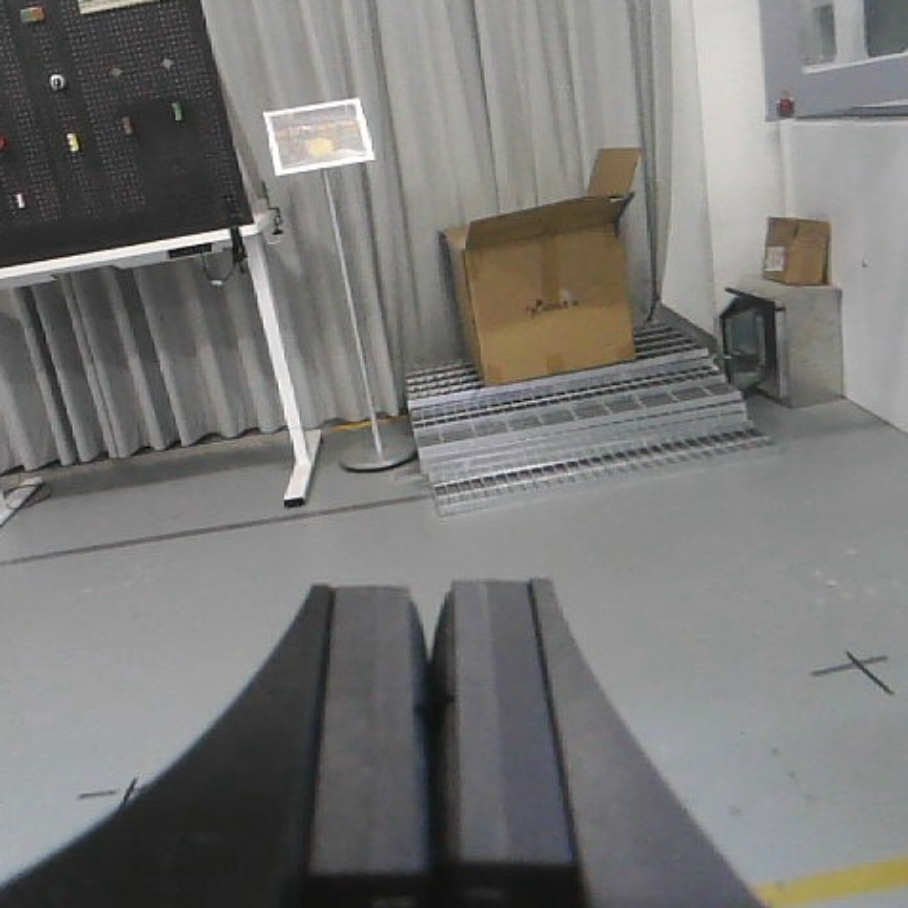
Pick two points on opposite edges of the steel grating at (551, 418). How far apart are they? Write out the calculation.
True span ≈ 93.8 cm
Edges: (418, 445), (727, 384)
Apparent span = sqrt((727 - 418)^2 + (445 - 384)^2) = 315 px
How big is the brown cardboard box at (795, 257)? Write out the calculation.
True span ≈ 19.3 cm
Edges: (794, 285), (798, 220)
Apparent span = sqrt((798 - 794)^2 + (285 - 220)^2) = 65 px
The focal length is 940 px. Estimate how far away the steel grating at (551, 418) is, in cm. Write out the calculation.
Distance = focal length * true span / apparent span = 940 * 93.8 / 315 = 279.9 cm
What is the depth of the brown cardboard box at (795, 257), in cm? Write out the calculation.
Distance = focal length * true span / apparent span = 940 * 19.3 / 65 = 279.1 cm
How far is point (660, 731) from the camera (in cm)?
157.2
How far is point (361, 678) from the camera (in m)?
0.098
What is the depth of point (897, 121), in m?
2.358
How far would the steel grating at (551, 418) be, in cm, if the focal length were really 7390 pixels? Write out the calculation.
Distance = focal length * true span / apparent span = 7390 * 93.8 / 315 = 2200.6 cm
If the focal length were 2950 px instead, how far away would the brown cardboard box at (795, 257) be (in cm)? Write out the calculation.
Distance = focal length * true span / apparent span = 2950 * 19.3 / 65 = 875.9 cm
